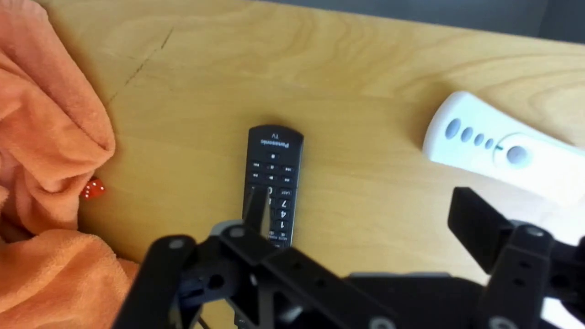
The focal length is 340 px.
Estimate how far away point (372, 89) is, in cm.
29.8
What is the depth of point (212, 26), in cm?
30.5
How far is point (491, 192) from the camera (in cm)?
30.3
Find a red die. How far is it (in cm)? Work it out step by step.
Pixel: (93, 188)
Edges: (85, 199), (101, 181)
Size in the image = √((101 − 85)² + (199 − 181)²) = 24 px
Actual size ≈ 2.4 cm
Distance from the camera = focal length × actual size ÷ size in the image = 340 × 2.4 ÷ 24 = 34.0 cm
